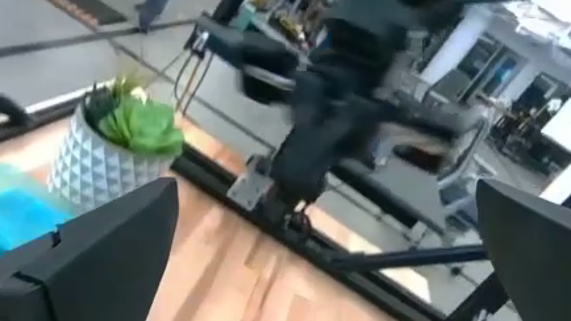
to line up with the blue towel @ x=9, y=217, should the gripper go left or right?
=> Left
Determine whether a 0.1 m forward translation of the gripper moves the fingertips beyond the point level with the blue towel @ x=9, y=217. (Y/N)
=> N
